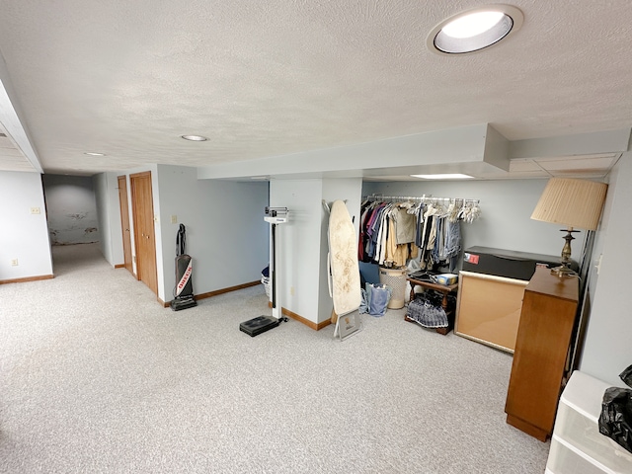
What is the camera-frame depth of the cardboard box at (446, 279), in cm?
347.9
